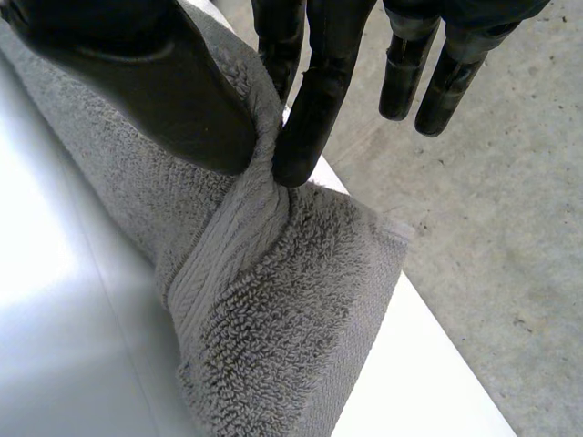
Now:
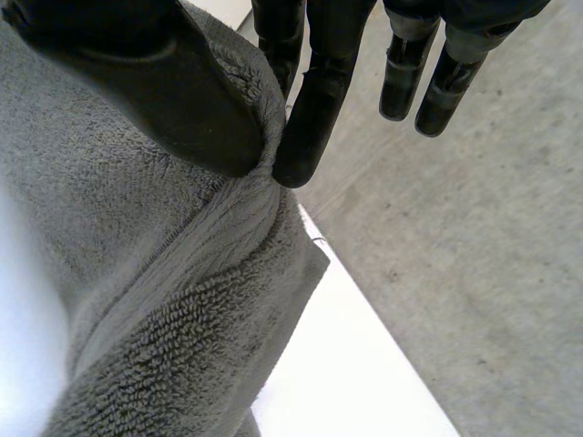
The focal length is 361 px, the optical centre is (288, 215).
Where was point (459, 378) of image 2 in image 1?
[492, 338]
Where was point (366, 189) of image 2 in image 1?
[396, 133]
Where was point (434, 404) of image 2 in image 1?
[464, 365]
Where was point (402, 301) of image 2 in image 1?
[431, 256]
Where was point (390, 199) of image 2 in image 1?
[423, 145]
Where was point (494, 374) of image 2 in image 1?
[532, 334]
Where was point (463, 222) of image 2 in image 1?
[508, 170]
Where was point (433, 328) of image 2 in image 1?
[466, 285]
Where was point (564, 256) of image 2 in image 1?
out of view
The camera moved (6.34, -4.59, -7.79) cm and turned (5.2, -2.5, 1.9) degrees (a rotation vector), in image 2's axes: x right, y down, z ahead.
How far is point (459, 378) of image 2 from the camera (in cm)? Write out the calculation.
Same point in image 1: (492, 338)
Lens distortion: small
Corrected for the turn = (492, 338) rotated by (-5.2, 2.5, -1.9) degrees = (526, 372)
Parallax in x = 526 − 459 = 67 px
Pixels from centre = 526 − 288 = 238 px
Depth = (focal length × move right − pixels from centre × move ahead) / parallax = (361 × 6.34 − 238 × (-7.79)) / 67 = (2288.74 − (-1854.02)) / 67 = 4142.76 / 67 = 61.8 cm
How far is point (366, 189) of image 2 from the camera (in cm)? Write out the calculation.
Same point in image 1: (396, 133)
Lens distortion: small
Corrected for the turn = (396, 133) rotated by (-5.2, 2.5, -1.9) degrees = (409, 162)
Parallax in x = 409 − 366 = 43 px
Pixels from centre = 409 − 288 = 121 px
Depth = (focal length × move right − pixels from centre × move ahead) / parallax = (361 × 6.34 − 121 × (-7.79)) / 43 = (2288.74 − (-942.59)) / 43 = 3231.33 / 43 = 75.1 cm
